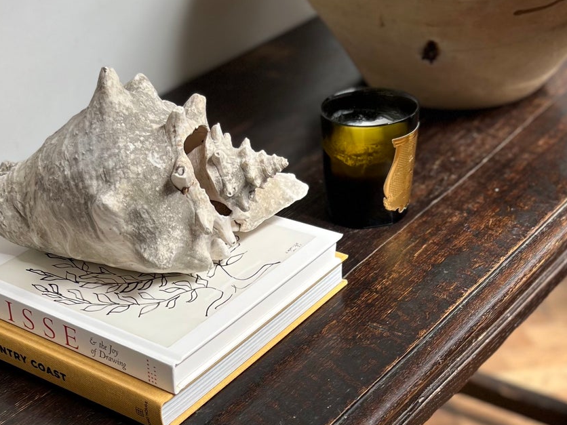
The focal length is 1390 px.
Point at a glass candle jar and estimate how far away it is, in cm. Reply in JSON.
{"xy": [368, 154], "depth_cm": 107.0}
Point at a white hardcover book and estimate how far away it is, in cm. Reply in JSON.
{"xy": [132, 299], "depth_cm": 97.7}
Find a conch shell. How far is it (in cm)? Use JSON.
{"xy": [135, 185], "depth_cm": 95.2}
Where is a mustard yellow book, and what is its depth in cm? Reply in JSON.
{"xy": [95, 372], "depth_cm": 95.0}
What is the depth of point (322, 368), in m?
0.982
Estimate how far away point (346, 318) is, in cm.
102.6
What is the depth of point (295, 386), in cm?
97.0
